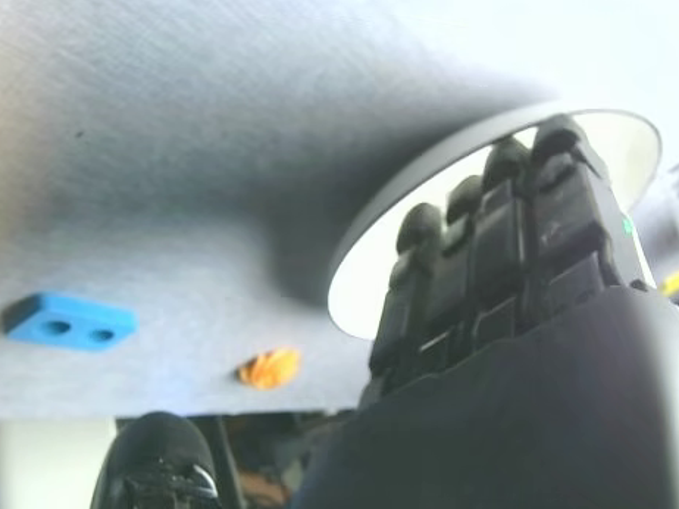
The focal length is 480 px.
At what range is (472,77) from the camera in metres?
0.187

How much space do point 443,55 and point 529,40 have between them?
0.038 m

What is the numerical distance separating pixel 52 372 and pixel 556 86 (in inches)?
10.80

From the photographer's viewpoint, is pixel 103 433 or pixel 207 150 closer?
pixel 207 150

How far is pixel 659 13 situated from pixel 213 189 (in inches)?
7.65

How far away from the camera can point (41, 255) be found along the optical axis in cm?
18.5

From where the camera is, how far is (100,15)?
0.126 meters

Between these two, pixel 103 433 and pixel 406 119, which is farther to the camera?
pixel 103 433

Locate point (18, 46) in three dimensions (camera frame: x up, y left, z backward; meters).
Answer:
(0.047, 0.073, -0.125)

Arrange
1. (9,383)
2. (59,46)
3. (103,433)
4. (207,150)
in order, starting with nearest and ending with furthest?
(59,46)
(207,150)
(9,383)
(103,433)

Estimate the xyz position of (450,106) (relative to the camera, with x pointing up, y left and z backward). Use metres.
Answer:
(0.059, -0.045, -0.196)

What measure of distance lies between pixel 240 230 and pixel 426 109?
0.092 meters

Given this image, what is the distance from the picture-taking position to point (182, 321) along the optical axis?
26.0 cm

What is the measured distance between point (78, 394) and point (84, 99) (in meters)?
0.202

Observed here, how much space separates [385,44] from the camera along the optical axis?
161 millimetres

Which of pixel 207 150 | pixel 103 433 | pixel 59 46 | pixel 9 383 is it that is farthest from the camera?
pixel 103 433

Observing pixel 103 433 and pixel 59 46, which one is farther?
pixel 103 433

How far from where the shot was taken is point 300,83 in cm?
16.2

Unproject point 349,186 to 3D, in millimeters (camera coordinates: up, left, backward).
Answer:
(30, -5, -215)

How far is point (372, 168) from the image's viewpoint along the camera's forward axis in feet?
0.689

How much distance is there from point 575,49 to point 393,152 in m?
0.085

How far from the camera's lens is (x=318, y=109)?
0.569ft

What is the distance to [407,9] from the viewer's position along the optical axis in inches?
6.05
